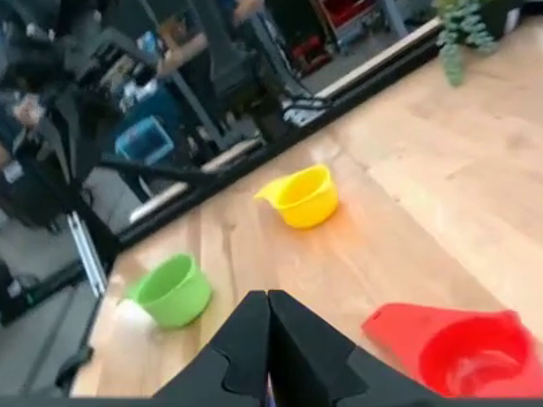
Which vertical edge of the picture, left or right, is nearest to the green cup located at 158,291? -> Left
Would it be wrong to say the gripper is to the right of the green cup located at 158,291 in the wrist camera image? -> No
